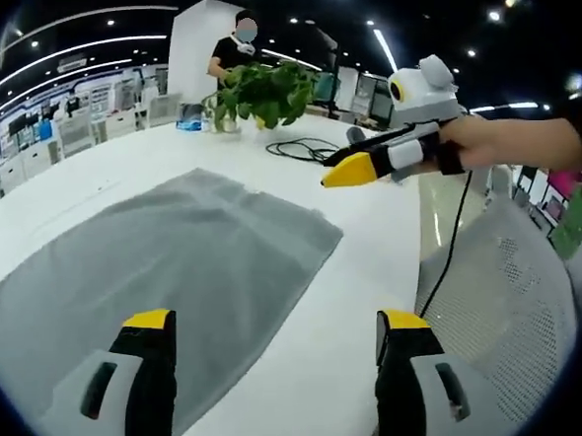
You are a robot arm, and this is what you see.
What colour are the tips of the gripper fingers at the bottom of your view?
The tips of the gripper fingers are yellow.
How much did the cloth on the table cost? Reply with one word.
Unknown
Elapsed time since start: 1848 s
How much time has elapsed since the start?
1848 s have elapsed since the start.
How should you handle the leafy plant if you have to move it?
Hold it by its base and move it slowly so the leaves aren't crushed or torn.
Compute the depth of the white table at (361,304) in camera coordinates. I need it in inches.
8.2in.
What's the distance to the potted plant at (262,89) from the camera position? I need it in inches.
21.7in.
